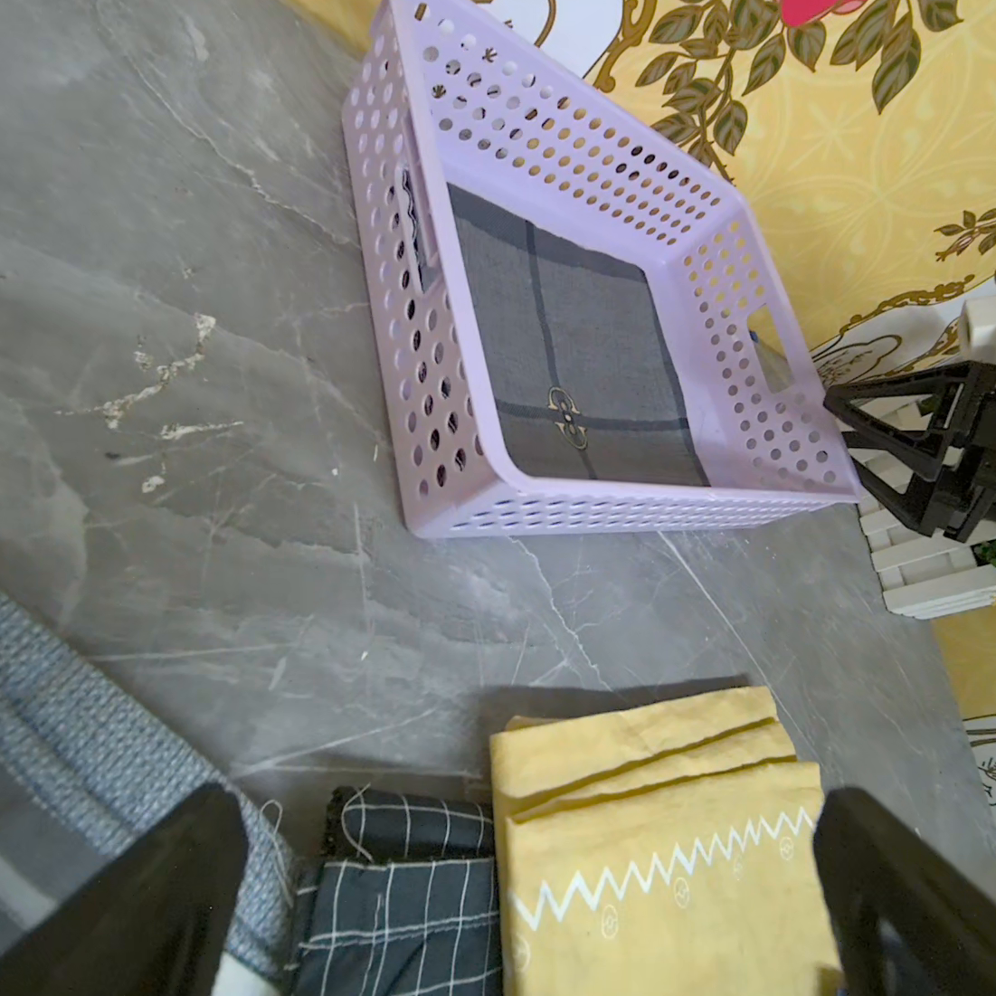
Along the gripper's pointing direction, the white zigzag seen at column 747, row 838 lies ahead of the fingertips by 14 centimeters.
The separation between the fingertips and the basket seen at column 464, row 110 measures 37 centimeters.
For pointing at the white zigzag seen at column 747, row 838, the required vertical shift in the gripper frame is down.
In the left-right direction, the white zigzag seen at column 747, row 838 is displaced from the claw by 12 centimeters to the right.
